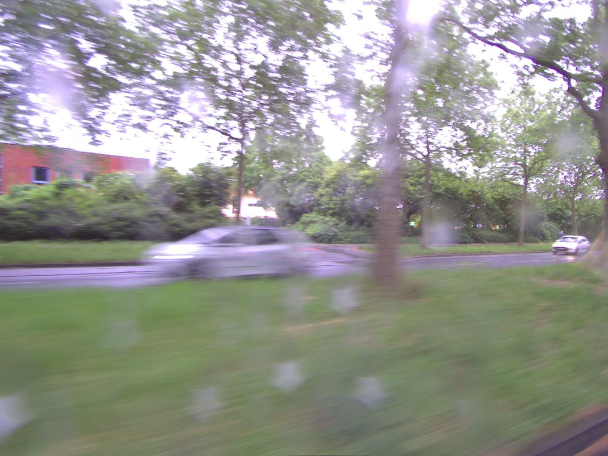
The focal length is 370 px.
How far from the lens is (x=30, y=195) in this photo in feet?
71.1

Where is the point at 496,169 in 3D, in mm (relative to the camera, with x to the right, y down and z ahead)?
(15776, -4596, 29654)

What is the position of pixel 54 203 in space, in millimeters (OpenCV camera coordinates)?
(-13189, -1269, 20827)

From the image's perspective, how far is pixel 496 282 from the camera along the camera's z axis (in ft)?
21.8

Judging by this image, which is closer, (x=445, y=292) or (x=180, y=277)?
(x=445, y=292)

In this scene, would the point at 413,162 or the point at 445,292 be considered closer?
the point at 445,292

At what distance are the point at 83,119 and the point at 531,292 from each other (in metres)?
15.8

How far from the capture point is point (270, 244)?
1021cm

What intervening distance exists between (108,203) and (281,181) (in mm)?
16807

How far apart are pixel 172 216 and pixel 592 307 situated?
70.6ft

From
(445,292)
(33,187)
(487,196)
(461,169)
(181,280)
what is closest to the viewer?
(445,292)

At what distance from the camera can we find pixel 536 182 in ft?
118

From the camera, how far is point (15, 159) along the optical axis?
1126 inches

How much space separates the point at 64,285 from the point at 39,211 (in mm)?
17899

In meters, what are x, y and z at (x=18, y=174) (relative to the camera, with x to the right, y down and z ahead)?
(-20.76, -3.71, 28.75)

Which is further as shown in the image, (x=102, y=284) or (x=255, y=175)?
(x=255, y=175)

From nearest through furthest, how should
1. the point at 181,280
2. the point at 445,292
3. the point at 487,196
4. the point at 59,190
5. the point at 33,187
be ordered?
1. the point at 445,292
2. the point at 181,280
3. the point at 33,187
4. the point at 59,190
5. the point at 487,196

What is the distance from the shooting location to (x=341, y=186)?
1324 inches

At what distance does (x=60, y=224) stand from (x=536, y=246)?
111 feet

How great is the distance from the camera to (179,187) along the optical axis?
25995 millimetres

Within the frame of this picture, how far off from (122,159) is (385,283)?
31653mm

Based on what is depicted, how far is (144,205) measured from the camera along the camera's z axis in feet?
75.7

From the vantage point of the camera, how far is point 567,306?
4.88 metres
